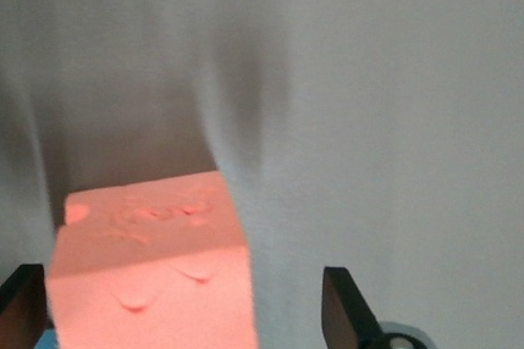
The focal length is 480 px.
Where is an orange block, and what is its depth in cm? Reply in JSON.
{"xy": [149, 277], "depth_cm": 13.4}
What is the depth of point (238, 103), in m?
0.190
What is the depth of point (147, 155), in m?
0.190
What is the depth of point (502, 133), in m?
0.216
